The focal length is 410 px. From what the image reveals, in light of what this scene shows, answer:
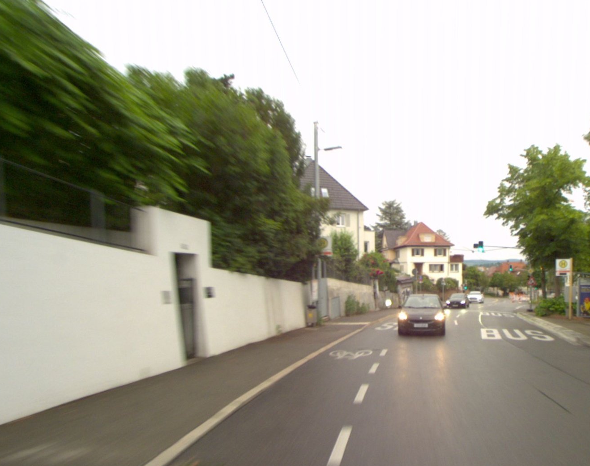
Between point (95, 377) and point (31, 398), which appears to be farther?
point (95, 377)

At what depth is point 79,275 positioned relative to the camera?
6474 mm

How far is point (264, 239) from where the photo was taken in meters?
12.3

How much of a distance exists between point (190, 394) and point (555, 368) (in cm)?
708

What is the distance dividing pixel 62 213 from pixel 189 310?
2830 millimetres

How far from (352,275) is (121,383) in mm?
18007

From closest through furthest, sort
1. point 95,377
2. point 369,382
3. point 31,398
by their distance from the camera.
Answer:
point 31,398, point 95,377, point 369,382

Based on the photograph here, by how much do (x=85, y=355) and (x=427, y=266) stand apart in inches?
2661

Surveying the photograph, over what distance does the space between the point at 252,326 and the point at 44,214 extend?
5499mm

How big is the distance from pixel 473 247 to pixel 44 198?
3461 cm

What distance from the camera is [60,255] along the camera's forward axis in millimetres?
6218

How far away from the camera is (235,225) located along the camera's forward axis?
12.3 meters

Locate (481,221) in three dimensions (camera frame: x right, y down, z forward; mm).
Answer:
(12827, -902, 26369)

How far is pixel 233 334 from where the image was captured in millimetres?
10708

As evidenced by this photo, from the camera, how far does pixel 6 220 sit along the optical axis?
783 cm

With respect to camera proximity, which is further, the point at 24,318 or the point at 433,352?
the point at 433,352

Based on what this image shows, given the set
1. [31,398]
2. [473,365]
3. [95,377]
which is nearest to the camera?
[31,398]

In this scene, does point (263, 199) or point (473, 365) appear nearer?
point (473, 365)

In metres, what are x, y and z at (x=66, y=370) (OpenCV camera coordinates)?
(-2.91, 1.85, 5.92)

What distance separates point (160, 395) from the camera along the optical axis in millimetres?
6618

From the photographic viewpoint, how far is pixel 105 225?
8688 millimetres

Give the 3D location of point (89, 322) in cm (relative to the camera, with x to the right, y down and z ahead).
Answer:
(-284, 133, 648)

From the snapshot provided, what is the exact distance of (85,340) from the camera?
632 centimetres
